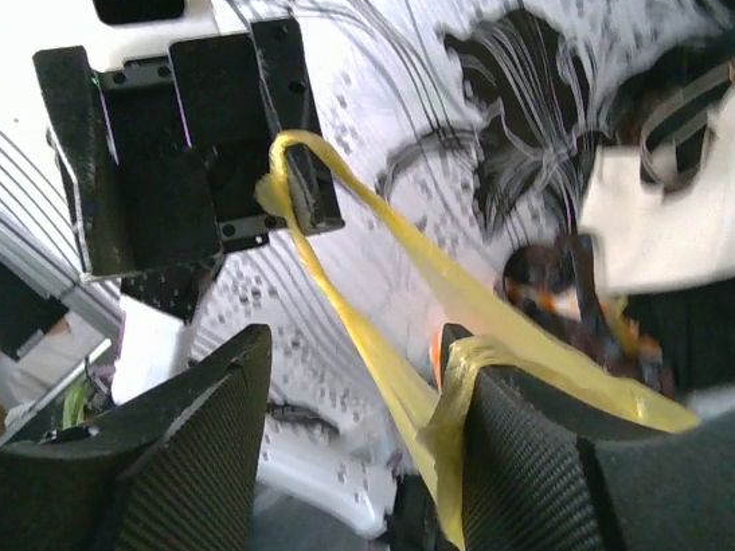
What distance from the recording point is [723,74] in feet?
2.01

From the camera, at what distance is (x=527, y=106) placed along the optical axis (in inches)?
29.72

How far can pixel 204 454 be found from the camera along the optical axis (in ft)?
0.28

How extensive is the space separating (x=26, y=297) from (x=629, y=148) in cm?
100.1

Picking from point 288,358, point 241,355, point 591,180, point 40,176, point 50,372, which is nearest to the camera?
point 241,355

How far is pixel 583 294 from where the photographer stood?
0.72 meters

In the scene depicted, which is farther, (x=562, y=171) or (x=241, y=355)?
(x=562, y=171)

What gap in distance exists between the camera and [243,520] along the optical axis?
111 millimetres

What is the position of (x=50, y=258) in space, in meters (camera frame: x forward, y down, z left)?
(0.753, -0.025, 0.469)

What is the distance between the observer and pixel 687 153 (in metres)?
0.67

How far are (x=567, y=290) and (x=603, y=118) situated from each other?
26.5cm

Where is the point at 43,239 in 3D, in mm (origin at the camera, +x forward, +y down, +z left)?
(737, -51, 470)

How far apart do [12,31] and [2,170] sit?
181 millimetres

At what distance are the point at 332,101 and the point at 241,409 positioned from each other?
656mm

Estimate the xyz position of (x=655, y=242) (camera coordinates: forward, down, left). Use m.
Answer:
(0.684, -0.043, -0.374)

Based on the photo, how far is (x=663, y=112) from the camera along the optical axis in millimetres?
661

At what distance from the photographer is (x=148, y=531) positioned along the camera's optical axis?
0.06 meters

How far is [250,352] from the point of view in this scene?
0.12m

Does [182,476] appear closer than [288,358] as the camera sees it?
Yes

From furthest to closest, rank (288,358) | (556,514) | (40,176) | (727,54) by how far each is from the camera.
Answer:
(288,358) > (40,176) > (727,54) > (556,514)

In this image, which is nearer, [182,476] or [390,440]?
[182,476]

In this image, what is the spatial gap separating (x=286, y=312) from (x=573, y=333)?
437 mm

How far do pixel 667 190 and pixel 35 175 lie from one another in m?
0.85
